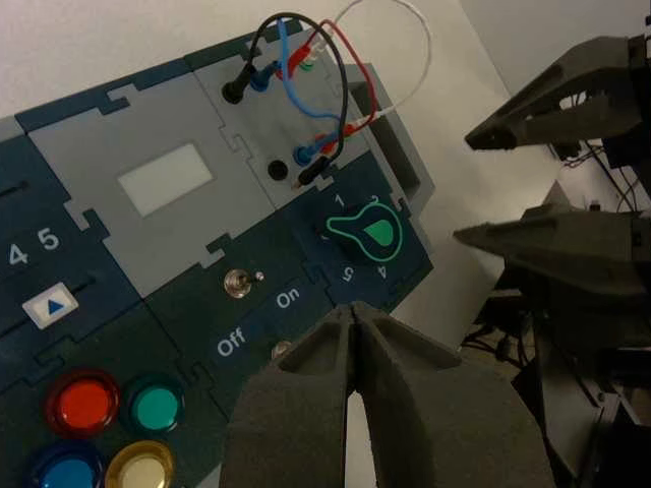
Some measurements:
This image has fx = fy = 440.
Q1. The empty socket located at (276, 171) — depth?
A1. Looks like 11.4 inches.

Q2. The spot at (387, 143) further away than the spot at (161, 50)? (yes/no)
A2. Yes.

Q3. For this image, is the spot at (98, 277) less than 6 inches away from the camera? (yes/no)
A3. No.

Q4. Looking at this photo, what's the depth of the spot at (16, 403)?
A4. 7.7 inches, roughly.

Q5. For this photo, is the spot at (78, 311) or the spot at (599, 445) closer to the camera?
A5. Closer: the spot at (78, 311)

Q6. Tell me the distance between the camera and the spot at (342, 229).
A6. 11.4 inches from the camera.

